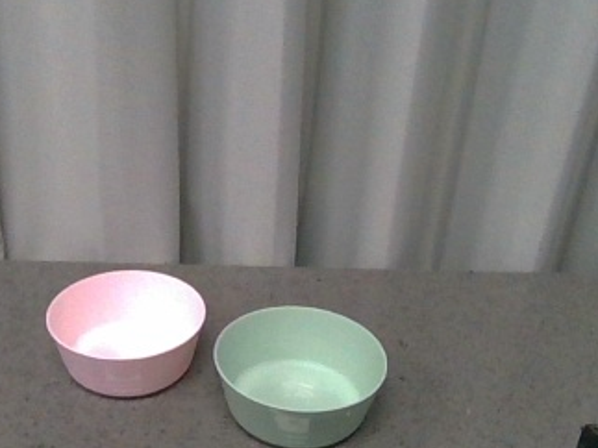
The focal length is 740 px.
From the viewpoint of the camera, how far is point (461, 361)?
600 mm

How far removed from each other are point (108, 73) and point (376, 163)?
0.259 metres

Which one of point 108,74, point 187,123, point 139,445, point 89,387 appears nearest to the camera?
point 139,445

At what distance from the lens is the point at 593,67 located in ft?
2.161

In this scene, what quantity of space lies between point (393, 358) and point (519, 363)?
9.9 centimetres

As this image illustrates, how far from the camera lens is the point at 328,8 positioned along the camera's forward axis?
655 millimetres

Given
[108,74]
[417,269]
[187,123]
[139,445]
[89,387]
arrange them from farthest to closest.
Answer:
[417,269], [187,123], [108,74], [89,387], [139,445]

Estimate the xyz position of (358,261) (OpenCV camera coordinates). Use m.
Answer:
(0.057, 0.039, 0.756)

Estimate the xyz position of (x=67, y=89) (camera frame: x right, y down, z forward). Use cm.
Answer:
(-20.0, -11.6, 62.5)

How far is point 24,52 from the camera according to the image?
61.4 centimetres

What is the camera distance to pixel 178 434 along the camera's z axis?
49.4cm

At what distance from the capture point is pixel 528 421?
1.775ft

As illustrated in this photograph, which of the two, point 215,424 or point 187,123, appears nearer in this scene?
point 215,424

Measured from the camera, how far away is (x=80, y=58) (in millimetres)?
611

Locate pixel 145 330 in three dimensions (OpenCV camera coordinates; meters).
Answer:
(-0.127, 0.088, 0.593)

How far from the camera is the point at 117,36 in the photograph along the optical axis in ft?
1.976

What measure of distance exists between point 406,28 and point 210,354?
318 mm

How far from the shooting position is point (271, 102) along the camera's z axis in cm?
65.0

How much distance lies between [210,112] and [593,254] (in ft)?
1.317

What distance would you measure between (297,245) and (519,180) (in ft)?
0.708

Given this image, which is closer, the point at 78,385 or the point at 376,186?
the point at 78,385

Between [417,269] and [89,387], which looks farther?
[417,269]

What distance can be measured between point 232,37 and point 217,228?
0.184 meters
